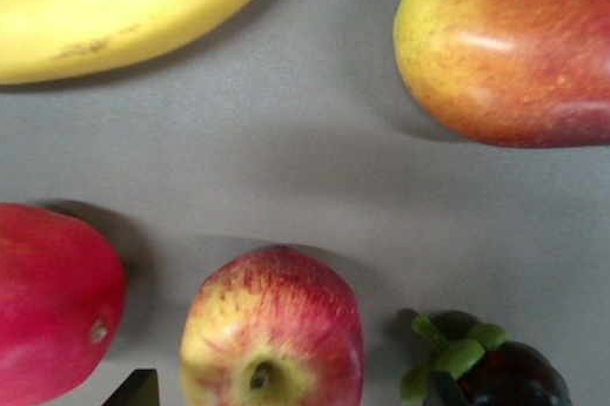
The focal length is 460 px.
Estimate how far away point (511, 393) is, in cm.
17.3
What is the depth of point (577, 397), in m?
0.226
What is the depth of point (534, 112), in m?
0.146
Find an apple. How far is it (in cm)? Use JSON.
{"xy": [273, 367], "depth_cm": 15.5}
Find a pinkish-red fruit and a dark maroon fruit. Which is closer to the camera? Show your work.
Pinkish-red fruit: at (24, 304), depth ~ 14.5 cm
Dark maroon fruit: at (505, 390), depth ~ 17.4 cm
Depths: 14.5 < 17.4
Closer: pinkish-red fruit
